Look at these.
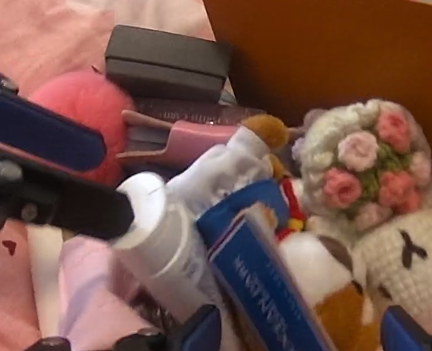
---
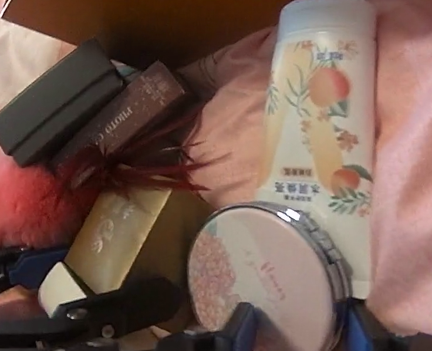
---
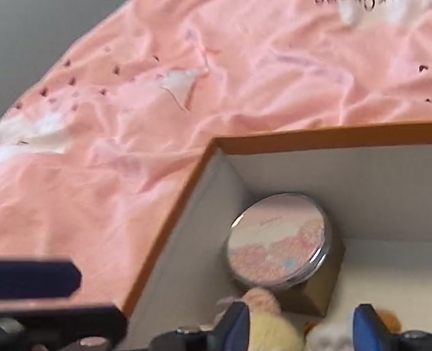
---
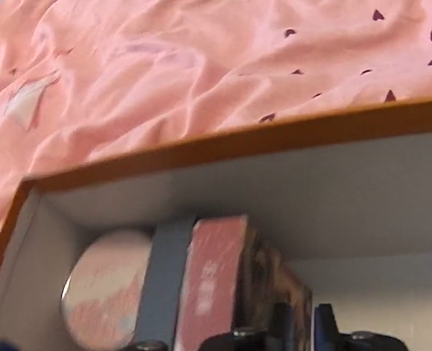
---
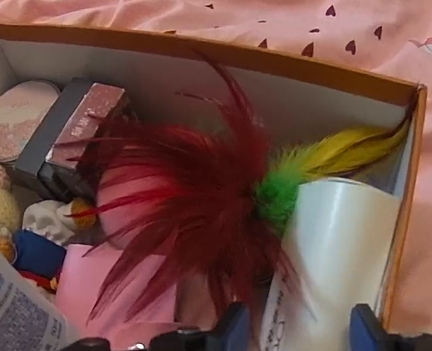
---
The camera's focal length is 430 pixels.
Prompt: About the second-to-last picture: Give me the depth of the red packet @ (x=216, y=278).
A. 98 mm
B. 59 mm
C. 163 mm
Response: C.

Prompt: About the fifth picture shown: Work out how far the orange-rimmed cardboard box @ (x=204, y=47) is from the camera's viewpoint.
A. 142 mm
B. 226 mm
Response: B.

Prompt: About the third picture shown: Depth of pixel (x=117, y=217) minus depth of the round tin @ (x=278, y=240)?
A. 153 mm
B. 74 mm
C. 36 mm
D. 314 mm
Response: B.

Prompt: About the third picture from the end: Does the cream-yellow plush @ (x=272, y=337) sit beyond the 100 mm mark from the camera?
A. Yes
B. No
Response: A.

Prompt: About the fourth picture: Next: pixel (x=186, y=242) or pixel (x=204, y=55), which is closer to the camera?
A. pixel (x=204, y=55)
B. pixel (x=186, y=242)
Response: B.

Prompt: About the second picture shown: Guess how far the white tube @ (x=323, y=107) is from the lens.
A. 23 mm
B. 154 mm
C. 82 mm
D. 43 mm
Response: B.

